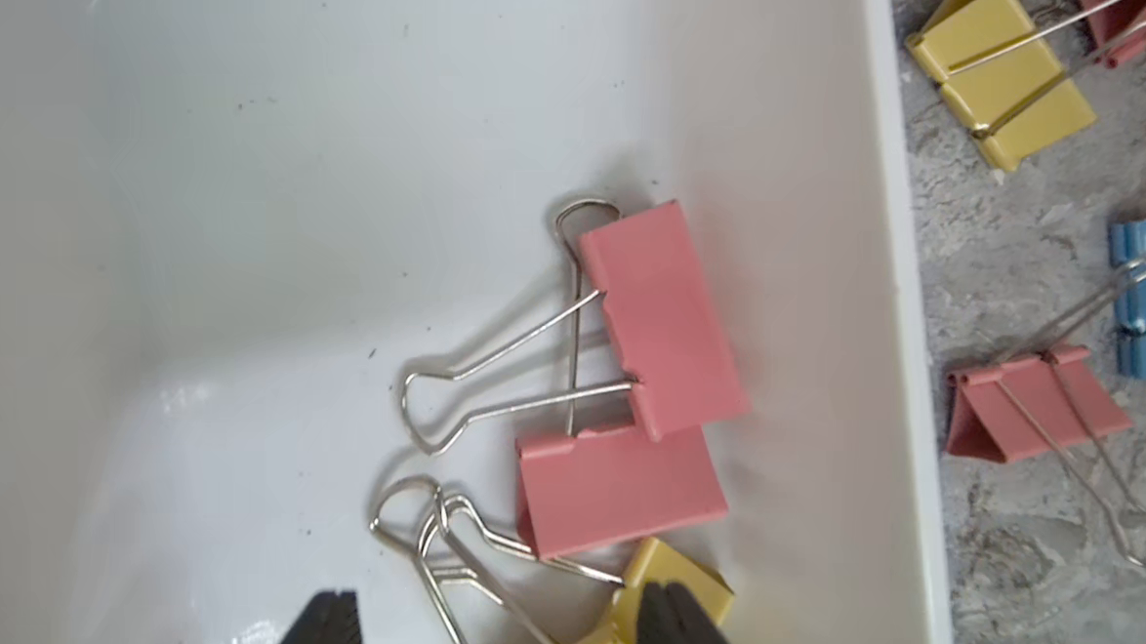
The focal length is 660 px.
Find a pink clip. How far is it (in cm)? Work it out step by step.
Location: (609, 482)
Opposite edges: (519, 501), (710, 457)
Apparent span = sqrt((710 - 519)^2 + (501 - 457)^2) = 196 px
True span: about 4.9 cm
Distance from the camera = focal length * true span / apparent span = 660 * 4.9 / 196 = 16.5 cm
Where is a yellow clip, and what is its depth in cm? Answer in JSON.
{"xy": [980, 19], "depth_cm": 18.0}
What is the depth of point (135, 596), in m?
0.14
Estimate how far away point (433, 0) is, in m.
0.15
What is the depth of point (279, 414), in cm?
15.0
